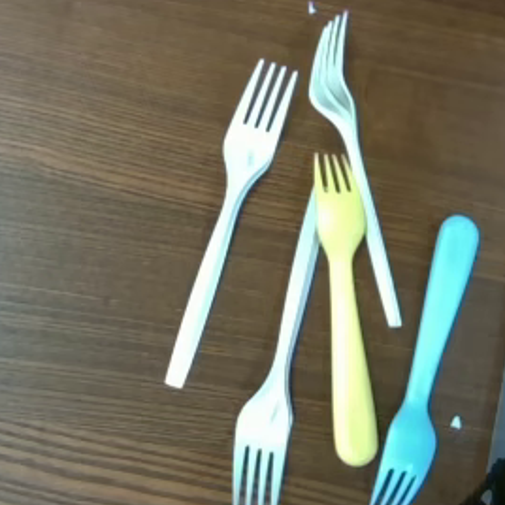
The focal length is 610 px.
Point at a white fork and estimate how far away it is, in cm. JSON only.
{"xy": [253, 134], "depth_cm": 31.8}
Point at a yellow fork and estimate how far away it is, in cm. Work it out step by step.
Position in the image: (338, 196)
Endpoints: (337, 157), (355, 466)
Apparent size = √((355 − 337)² + (466 − 157)²) = 310 px
Physical size ≈ 15.6 cm
Distance = focal length × physical size / apparent size = 610 × 15.6 / 310 = 30.7 cm
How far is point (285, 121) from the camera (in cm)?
32.3
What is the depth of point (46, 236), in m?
0.30
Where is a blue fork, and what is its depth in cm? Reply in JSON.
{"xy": [409, 455], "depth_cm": 29.9}
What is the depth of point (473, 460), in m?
0.31
